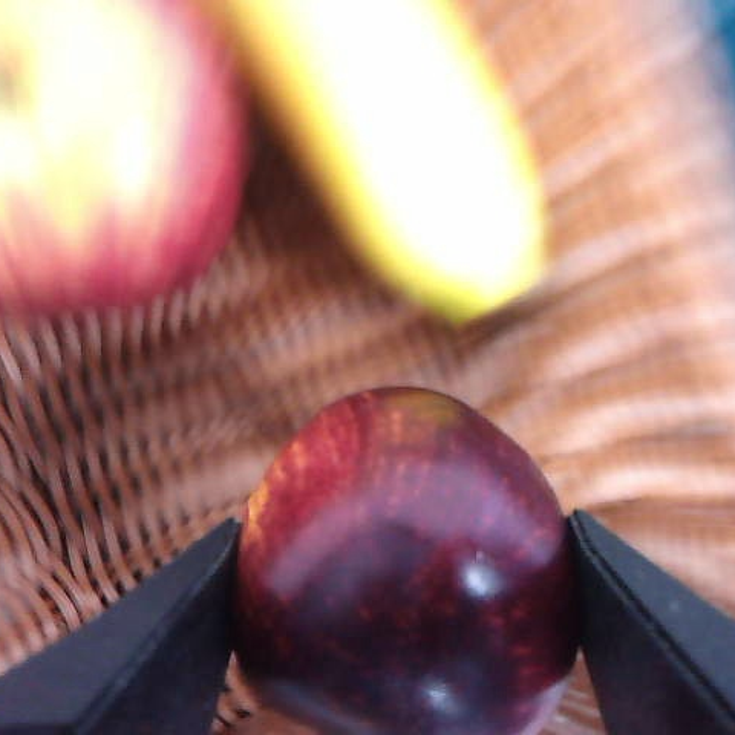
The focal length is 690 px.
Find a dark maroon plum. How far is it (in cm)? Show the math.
Location: (405, 582)
Endpoints: (239, 561), (571, 561)
Size in the image = 571 - 239 = 332 px
Physical size ~ 5.2 cm
Distance from the camera = focal length * physical size / size in the image = 690 * 5.2 / 332 = 10.8 cm
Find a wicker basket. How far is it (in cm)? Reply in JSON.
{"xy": [84, 443], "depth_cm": 18.7}
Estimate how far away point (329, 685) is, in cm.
10.0
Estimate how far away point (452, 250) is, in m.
0.162
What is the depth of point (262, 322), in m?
0.195
